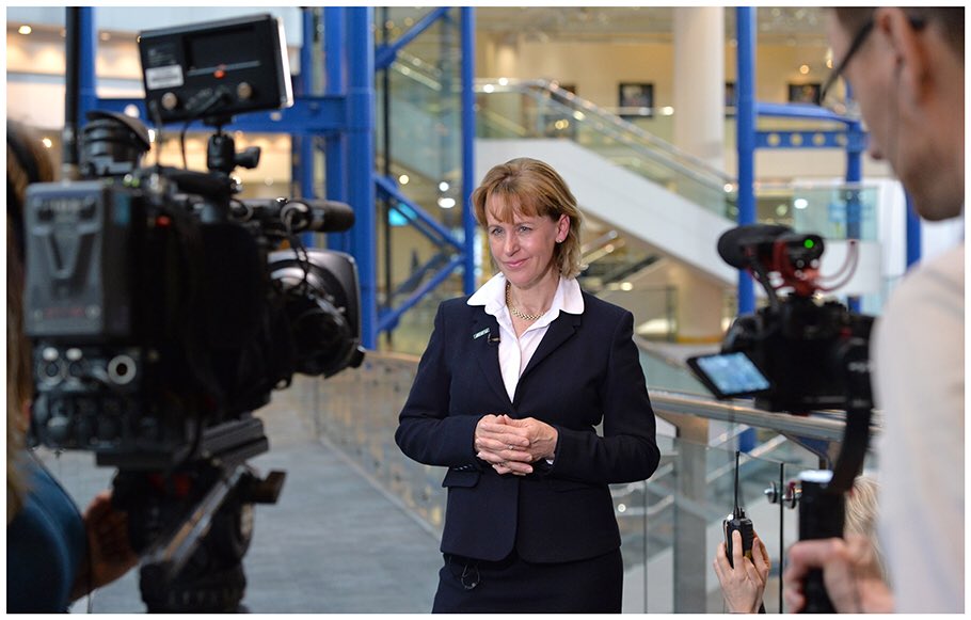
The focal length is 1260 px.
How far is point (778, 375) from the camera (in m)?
1.27
